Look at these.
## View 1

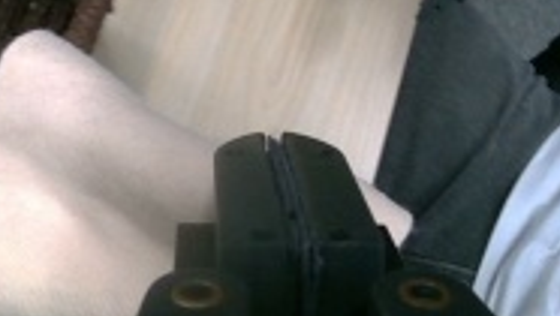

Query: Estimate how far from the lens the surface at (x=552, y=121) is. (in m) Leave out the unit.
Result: 0.501
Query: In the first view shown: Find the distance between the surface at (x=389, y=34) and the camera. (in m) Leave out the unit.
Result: 0.389
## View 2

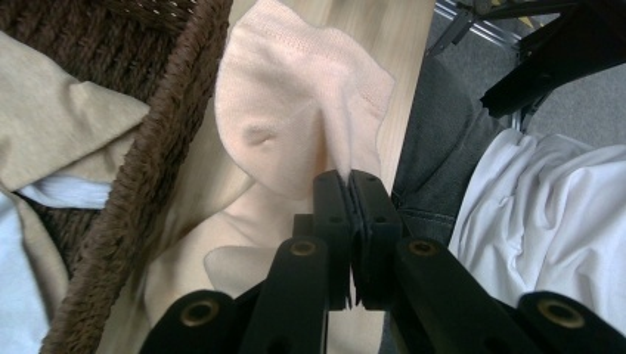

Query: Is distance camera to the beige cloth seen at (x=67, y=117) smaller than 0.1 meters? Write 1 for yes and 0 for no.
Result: 0
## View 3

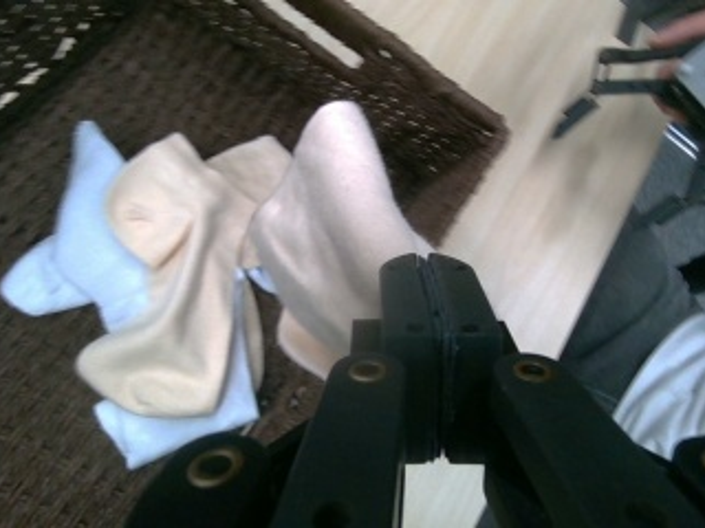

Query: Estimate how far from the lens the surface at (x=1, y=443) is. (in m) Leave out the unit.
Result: 0.290
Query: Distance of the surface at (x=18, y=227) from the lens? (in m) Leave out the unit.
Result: 0.307
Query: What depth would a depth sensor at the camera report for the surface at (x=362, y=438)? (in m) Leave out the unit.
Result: 0.058
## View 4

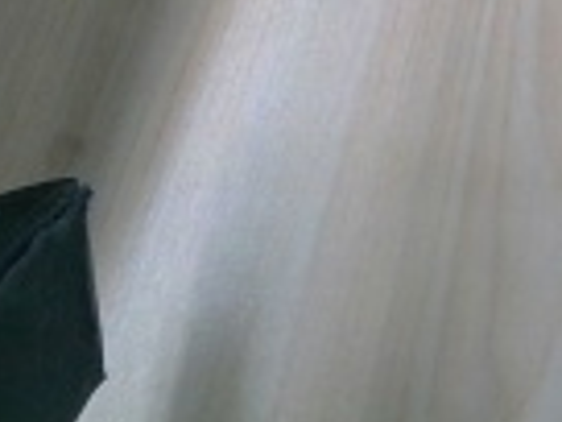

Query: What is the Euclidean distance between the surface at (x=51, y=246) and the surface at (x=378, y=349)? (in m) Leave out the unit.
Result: 0.070
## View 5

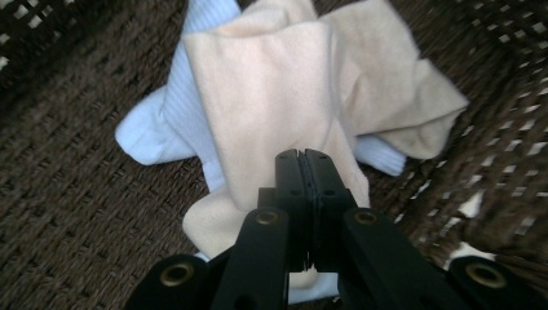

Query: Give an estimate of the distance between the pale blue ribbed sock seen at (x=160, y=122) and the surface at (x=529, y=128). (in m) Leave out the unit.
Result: 0.207
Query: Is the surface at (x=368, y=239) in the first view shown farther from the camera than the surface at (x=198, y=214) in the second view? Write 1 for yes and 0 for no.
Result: 0
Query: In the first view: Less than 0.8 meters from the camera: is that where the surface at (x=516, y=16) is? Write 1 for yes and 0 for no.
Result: 0
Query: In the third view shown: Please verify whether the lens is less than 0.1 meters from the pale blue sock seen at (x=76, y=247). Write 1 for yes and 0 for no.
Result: 0
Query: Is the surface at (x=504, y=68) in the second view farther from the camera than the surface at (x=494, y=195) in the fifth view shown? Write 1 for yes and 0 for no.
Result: 1
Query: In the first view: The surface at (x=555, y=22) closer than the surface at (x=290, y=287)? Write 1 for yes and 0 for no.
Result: 0
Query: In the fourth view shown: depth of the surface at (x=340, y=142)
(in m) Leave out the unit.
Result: 0.150
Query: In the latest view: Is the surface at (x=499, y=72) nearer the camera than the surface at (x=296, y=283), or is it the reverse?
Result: surface at (x=296, y=283)
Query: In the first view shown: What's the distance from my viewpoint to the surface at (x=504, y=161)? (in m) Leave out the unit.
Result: 0.476
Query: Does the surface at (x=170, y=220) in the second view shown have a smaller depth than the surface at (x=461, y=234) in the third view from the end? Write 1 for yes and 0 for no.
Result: 1
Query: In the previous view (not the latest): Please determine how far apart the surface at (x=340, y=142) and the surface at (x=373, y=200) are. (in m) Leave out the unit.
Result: 0.011
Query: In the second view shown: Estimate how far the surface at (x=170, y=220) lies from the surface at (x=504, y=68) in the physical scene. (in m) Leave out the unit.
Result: 1.415
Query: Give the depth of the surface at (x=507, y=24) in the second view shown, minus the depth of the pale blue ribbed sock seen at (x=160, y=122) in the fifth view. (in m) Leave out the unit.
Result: 1.106
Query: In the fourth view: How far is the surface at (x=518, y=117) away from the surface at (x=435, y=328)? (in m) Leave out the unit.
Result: 0.039
